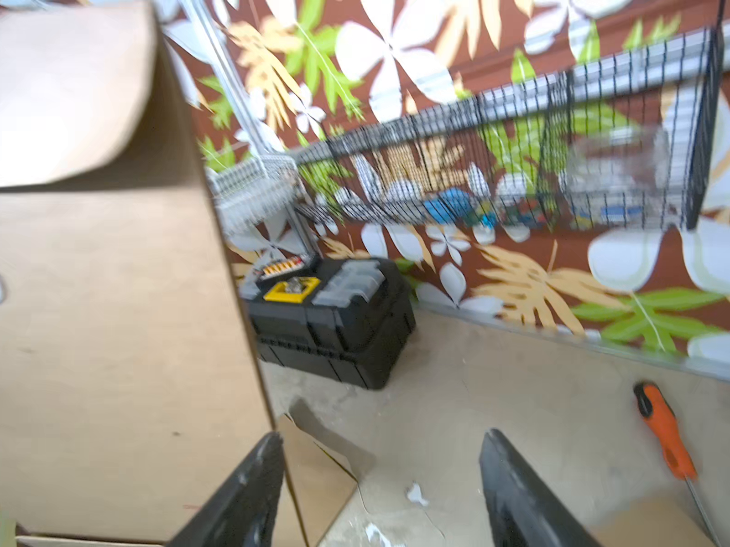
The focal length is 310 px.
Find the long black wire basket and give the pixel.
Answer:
(536,118)

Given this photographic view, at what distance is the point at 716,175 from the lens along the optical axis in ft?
1.062

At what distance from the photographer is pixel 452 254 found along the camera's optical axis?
2.102 feet

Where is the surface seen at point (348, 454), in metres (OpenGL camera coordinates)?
(-0.025, -0.281, -0.513)

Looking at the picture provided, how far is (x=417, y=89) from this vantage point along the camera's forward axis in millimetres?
487

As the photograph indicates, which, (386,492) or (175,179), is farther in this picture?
(386,492)

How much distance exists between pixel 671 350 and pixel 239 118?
0.992m

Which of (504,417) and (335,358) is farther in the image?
(335,358)

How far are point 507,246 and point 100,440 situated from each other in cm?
56.6

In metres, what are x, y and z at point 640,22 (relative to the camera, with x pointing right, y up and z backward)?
(0.281, 0.239, -0.298)

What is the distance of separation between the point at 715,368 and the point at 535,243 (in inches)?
11.39

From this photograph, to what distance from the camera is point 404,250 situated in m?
0.728

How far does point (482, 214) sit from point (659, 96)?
0.212 metres

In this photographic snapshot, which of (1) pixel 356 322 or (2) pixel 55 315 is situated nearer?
(2) pixel 55 315

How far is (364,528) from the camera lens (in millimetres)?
417

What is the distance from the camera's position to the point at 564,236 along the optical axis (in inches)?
18.54

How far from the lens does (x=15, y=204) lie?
129 mm

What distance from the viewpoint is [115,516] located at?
229 millimetres
